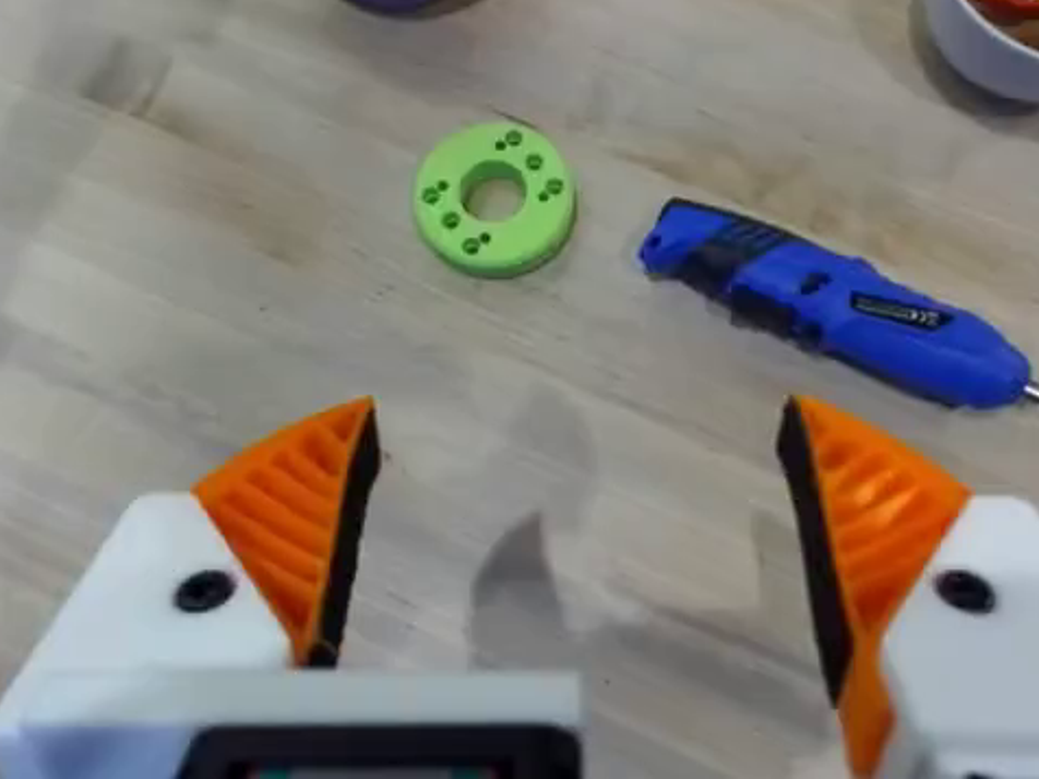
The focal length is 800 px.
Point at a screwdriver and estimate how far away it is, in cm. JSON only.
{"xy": [806, 291], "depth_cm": 40.6}
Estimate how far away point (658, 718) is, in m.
0.393
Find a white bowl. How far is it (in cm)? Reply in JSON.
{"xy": [1016, 70], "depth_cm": 42.4}
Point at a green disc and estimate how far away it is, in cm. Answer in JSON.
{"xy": [500, 149], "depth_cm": 45.7}
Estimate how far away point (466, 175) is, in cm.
44.9
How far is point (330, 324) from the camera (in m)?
0.447
